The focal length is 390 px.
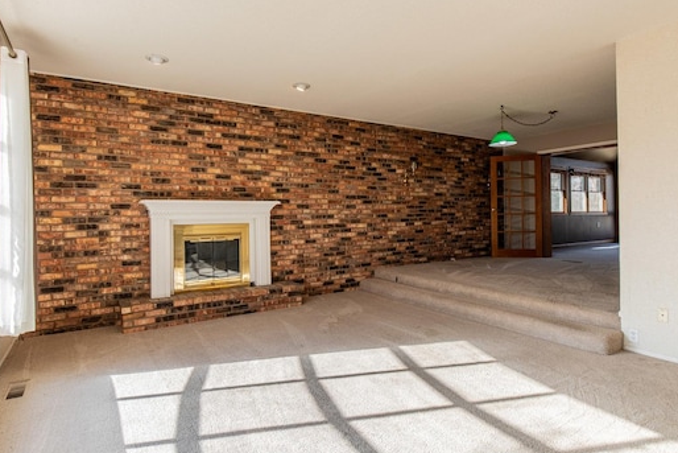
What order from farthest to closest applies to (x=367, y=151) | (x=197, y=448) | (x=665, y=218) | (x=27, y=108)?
(x=367, y=151) > (x=665, y=218) > (x=27, y=108) > (x=197, y=448)

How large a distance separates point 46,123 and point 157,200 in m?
1.32

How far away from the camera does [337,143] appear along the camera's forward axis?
234 inches

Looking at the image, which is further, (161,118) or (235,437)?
(161,118)

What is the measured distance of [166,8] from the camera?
2653 mm

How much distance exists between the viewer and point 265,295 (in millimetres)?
4945

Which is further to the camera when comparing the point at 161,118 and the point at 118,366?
the point at 161,118

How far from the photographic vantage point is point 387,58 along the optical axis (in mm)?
3734

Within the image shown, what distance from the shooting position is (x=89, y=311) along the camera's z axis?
4064mm

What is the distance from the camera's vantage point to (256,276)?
16.8 ft

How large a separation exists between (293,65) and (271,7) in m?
1.10

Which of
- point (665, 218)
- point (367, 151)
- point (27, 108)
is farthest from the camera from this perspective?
point (367, 151)

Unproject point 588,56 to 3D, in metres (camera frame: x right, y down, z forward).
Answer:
(2.33, -1.61, 3.86)

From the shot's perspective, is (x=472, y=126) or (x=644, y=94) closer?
(x=644, y=94)

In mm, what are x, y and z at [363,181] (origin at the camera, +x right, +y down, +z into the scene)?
(367, -716, 6266)

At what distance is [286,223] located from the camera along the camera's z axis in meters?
5.48

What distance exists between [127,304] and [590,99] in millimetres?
6159

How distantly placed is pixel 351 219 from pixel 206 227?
2306 mm

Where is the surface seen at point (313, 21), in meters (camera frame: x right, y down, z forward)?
(-0.20, -1.56, 2.94)

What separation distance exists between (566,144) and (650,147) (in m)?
4.40

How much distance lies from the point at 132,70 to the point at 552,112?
18.4 ft

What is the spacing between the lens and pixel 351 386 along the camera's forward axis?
2814 mm

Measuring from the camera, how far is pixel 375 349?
3572mm
